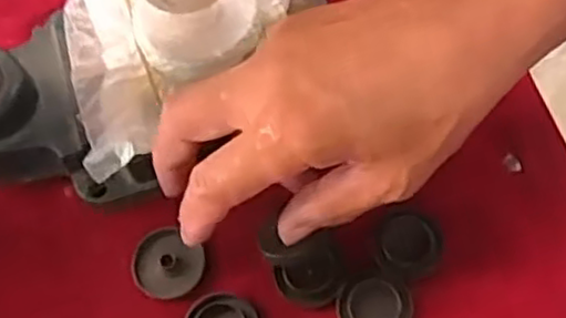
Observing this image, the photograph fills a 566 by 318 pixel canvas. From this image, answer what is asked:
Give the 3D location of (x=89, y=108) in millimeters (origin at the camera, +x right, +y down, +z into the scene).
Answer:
(-89, -23, 354)

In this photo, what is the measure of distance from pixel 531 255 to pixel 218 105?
0.156 meters

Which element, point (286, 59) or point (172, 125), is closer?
point (286, 59)

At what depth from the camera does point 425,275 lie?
335 mm

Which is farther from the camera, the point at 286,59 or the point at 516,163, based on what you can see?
the point at 516,163

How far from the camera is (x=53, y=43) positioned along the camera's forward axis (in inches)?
15.29

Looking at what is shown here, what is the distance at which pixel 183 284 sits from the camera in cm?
34.8

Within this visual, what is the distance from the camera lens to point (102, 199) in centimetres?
36.4

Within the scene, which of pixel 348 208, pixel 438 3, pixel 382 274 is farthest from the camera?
pixel 382 274

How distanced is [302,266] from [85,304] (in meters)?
0.102

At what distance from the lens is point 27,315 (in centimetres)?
35.7

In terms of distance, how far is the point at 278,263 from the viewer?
33.7cm

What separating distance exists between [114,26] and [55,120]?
0.182 ft

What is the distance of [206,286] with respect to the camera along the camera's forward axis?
347mm

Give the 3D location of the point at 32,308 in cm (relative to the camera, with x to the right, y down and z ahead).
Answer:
(-11.6, 7.0, 35.8)

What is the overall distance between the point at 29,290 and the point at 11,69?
0.104 m

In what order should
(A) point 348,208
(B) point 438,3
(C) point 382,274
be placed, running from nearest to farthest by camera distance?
(B) point 438,3
(A) point 348,208
(C) point 382,274

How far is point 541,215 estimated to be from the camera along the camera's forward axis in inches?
13.63

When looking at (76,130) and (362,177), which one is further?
(76,130)

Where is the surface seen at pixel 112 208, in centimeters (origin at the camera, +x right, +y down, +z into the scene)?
(-8.1, 2.4, 36.6)

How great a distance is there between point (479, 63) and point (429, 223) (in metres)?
0.104

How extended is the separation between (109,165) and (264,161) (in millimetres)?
93

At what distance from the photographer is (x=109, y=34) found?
1.233 ft
